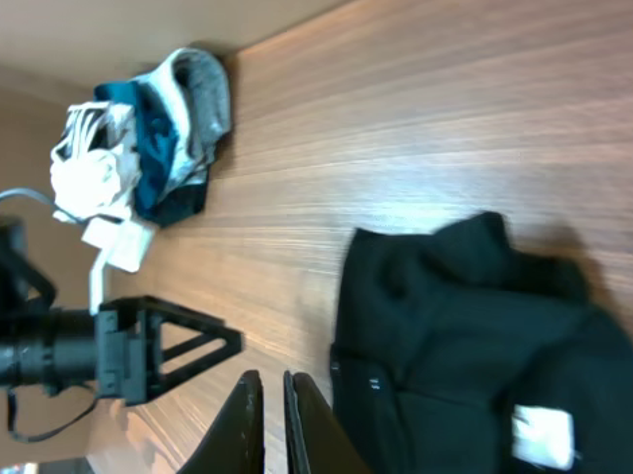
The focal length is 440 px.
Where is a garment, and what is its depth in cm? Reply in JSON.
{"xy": [477, 338], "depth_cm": 27.1}
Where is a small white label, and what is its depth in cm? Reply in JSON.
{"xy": [543, 426], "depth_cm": 24.9}
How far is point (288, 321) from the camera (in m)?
0.465
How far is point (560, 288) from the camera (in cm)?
25.7
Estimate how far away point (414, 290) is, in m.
0.302
